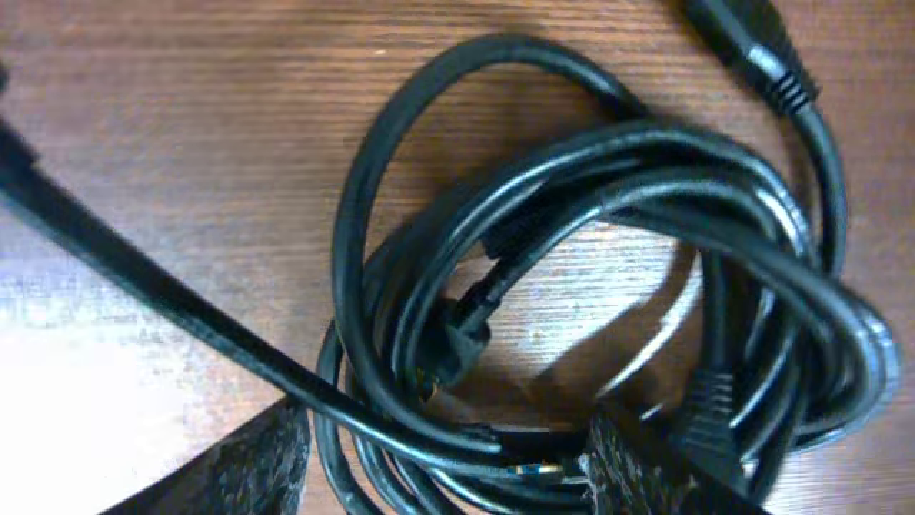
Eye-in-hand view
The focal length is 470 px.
TCP to the moulded plug at <744, 45> along tool axis = 0.047 m
the coil at <572, 258> position wrt fingertips = right: 0.031 m; up: 0.018 m; forward: 0.041 m
tip-to-small connector at <458, 336> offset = right: 0.001 m; up: 0.006 m; forward: 0.022 m
sideways move to the moulded plug at <744, 45> = right: 0.067 m
